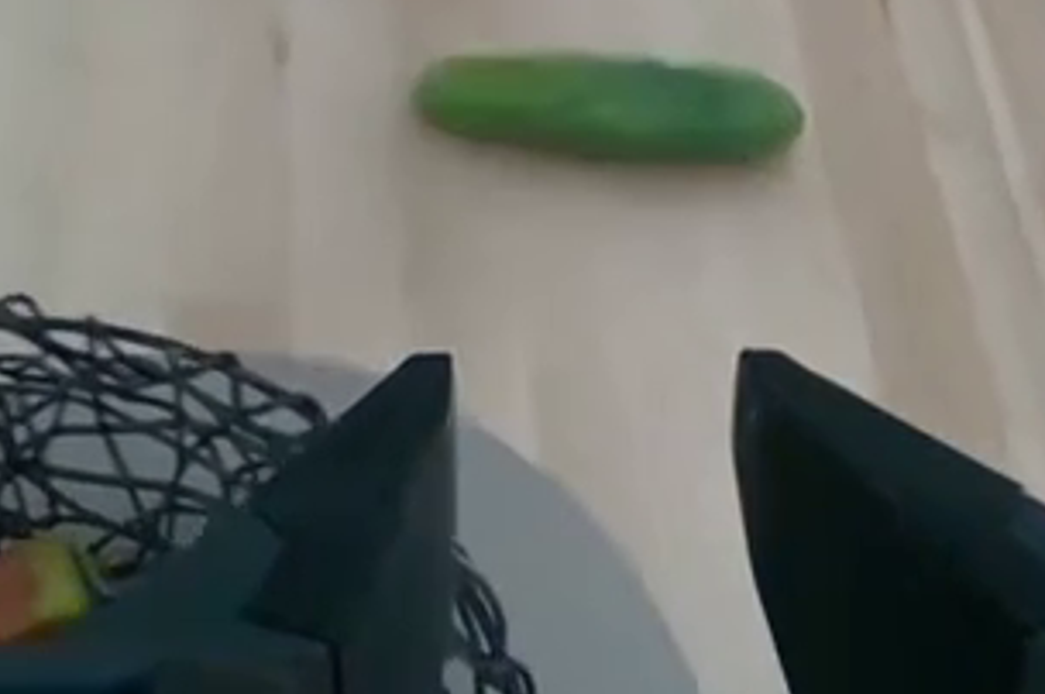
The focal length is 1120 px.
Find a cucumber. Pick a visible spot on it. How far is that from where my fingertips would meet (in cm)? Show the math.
Where the fingertips would meet: pixel (580, 400), depth ≈ 10.9 cm
Cucumber: pixel (634, 111), depth ≈ 46.3 cm
Forward = object depth - fingertip depth = 46.3 - 10.9 = 35.4 cm
Right of the fingertips ≈ 5.6 cm
Down from the fingertips ≈ -6.0 cm
Distance = √(forward² + right² + down²) = √(35.4² + 5.6² + (-6.0)²) = 36.3 cm
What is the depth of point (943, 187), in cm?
49.2
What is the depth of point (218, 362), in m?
0.324
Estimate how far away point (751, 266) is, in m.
0.470
